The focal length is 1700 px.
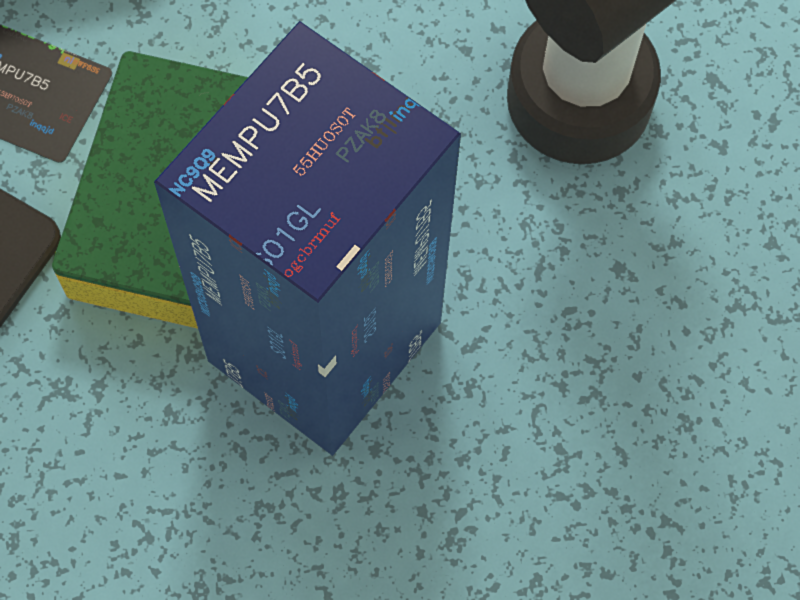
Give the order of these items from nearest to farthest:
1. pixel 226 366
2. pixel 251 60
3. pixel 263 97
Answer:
pixel 263 97, pixel 226 366, pixel 251 60

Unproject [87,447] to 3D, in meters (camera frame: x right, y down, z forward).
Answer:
(-0.138, 0.065, 0.748)

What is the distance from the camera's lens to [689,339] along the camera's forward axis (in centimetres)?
76.8

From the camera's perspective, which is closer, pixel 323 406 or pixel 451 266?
pixel 323 406

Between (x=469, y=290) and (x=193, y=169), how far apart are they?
0.226 metres

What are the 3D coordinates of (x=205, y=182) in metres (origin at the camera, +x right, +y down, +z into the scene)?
(-0.066, -0.040, 0.576)

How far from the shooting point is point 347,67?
0.592 metres

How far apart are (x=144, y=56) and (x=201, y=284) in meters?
0.167

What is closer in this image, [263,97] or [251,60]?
[263,97]

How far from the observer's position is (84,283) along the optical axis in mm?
743

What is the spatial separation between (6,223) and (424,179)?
270 millimetres

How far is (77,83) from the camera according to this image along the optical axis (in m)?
0.808

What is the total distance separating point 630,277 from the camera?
30.65 inches

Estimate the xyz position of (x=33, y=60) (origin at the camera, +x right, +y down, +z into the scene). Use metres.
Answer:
(-0.175, -0.115, 0.812)

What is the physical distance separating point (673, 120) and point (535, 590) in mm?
235

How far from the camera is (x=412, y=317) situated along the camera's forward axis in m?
0.707

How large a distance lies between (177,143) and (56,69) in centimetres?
9.2

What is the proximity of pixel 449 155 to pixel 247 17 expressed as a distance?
26.5 centimetres

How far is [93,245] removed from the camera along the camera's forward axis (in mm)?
741

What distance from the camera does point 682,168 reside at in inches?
31.41

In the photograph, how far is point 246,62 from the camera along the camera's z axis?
81.4 centimetres

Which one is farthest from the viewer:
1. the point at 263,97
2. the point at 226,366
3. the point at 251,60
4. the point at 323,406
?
the point at 251,60

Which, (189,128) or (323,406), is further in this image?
(189,128)
